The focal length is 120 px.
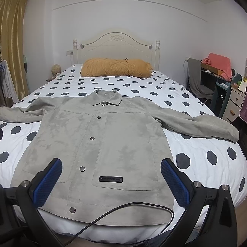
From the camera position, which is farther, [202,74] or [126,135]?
[202,74]

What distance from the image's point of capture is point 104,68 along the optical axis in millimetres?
1183

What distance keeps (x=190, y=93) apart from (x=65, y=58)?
2.015 meters

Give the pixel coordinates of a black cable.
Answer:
(136,203)

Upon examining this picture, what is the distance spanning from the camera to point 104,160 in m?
0.301

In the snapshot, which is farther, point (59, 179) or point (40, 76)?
point (40, 76)

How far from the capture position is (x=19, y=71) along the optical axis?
3.954 ft

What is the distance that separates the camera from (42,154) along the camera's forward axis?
0.283 meters

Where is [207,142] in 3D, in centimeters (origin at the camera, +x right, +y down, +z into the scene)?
(35.3, 7.5, 39.2)

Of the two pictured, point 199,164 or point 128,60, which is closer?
point 199,164

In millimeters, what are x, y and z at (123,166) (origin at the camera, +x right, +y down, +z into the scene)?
(1, 110, 287)

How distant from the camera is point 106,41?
5.086 feet

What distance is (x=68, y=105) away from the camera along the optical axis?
533 mm

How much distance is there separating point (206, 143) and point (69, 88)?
0.955 m

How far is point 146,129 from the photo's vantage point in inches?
16.81

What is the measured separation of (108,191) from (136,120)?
11.80 inches

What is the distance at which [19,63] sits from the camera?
3.782 ft

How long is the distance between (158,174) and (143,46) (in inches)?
77.27
